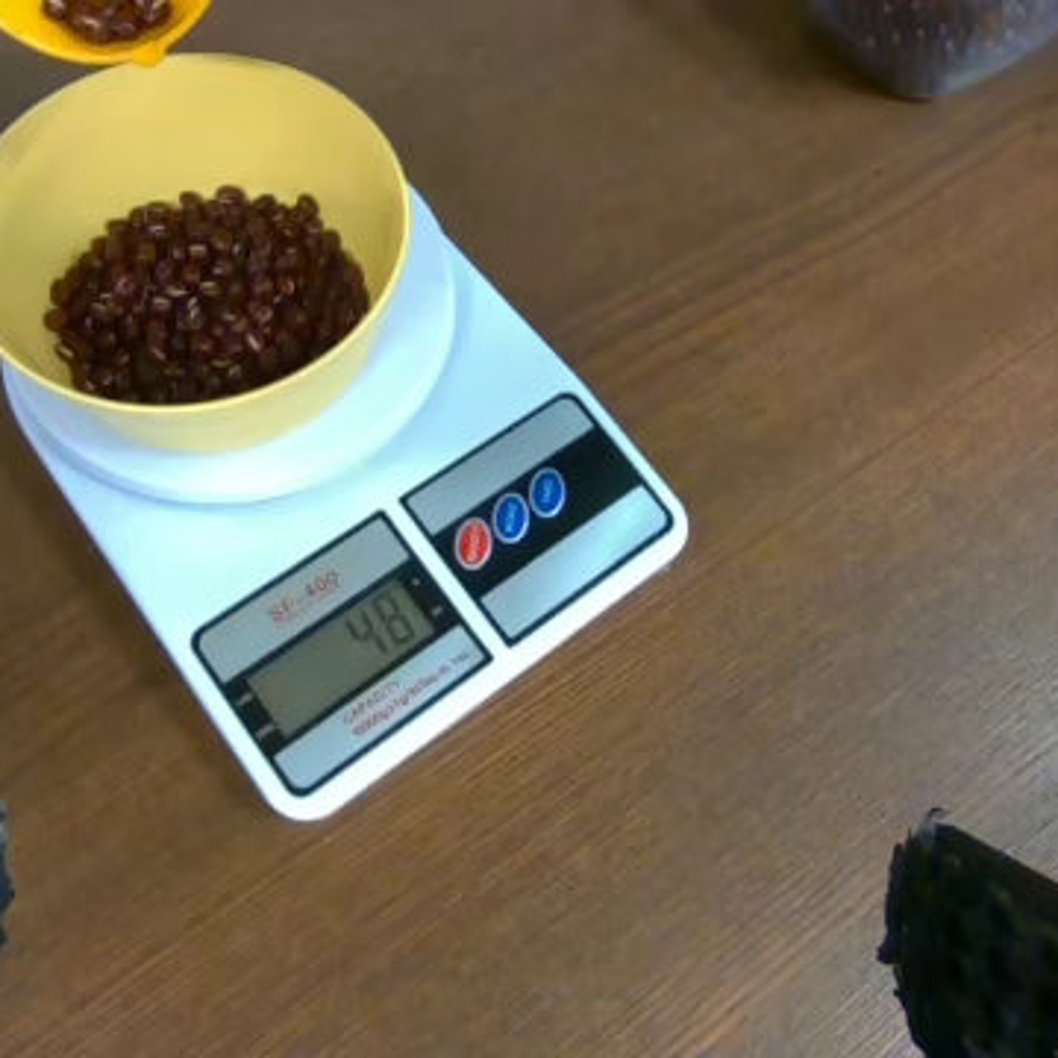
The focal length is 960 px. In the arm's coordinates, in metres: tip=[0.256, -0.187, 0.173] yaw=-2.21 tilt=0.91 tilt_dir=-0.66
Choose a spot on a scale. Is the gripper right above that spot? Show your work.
Scale: pixel (360, 562)
Where the gripper would land: (442, 948)
Gap right in the image: about -0.026 m
Gap up in the image: about 0.104 m
Image right, in the arm's axes = (cos(yaw), sin(yaw)) = (cos(-2.21), sin(-2.21)) = (-0.597, -0.803)
Image up, in the arm's axes = (-sin(yaw), cos(yaw)) = (0.803, -0.597)
Move = gap right * image right + gap up * image up = -0.026 * (-0.597, -0.803) + 0.104 * (0.803, -0.597) = (0.099, -0.041) m
New position = tip + move = (0.256, -0.187) + (0.099, -0.041) = (0.355, -0.228) m
Distance to move = sqrt(0.099^2 + (-0.041)^2) = 0.107 m
Lined up (within 0.02 m)? 0.107 >= 0.02, so no
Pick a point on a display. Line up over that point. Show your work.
Display: pixel (380, 630)
Where the gripper would land: (442, 948)
Gap right in the image: about -0.019 m
Gap up in the image: about 0.084 m
Image right, in the arm's axes = (cos(yaw), sin(yaw)) = (cos(-2.21), sin(-2.21)) = (-0.597, -0.803)
Image up, in the arm's axes = (-sin(yaw), cos(yaw)) = (0.803, -0.597)
Move = gap right * image right + gap up * image up = -0.019 * (-0.597, -0.803) + 0.084 * (0.803, -0.597) = (0.079, -0.035) m
New position = tip + move = (0.256, -0.187) + (0.079, -0.035) = (0.335, -0.222) m
Distance to move = sqrt(0.079^2 + (-0.035)^2) = 0.086 m
Already lined up (within 0.02 m)? 0.086 >= 0.02, so no
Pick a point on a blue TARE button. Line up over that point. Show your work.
Blue TARE button: pixel (551, 486)
Where the gripper would land: (442, 948)
Gap right in the image: about 0.032 m
Gap up in the image: about 0.132 m
Image right, in the arm's axes = (cos(yaw), sin(yaw)) = (cos(-2.21), sin(-2.21)) = (-0.597, -0.803)
Image up, in the arm's axes = (-sin(yaw), cos(yaw)) = (0.803, -0.597)
Move = gap right * image right + gap up * image up = 0.032 * (-0.597, -0.803) + 0.132 * (0.803, -0.597) = (0.087, -0.105) m
New position = tip + move = (0.256, -0.187) + (0.087, -0.105) = (0.343, -0.292) m
Distance to move = sqrt(0.087^2 + (-0.105)^2) = 0.136 m
Already lined up (within 0.02 m)? 0.136 >= 0.02, so no
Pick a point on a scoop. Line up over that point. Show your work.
Scoop: pixel (130, 54)
Where the gripper would land: (442, 948)
Gap right in the image: about -0.072 m
Gap up in the image: about 0.172 m
Image right, in the arm's axes = (cos(yaw), sin(yaw)) = (cos(-2.21), sin(-2.21)) = (-0.597, -0.803)
Image up, in the arm's axes = (-sin(yaw), cos(yaw)) = (0.803, -0.597)
Move = gap right * image right + gap up * image up = -0.072 * (-0.597, -0.803) + 0.172 * (0.803, -0.597) = (0.181, -0.045) m
New position = tip + move = (0.256, -0.187) + (0.181, -0.045) = (0.437, -0.232) m
Distance to move = sqrt(0.181^2 + (-0.045)^2) = 0.187 m
Already lined up (within 0.02 m)? 0.187 >= 0.02, so no
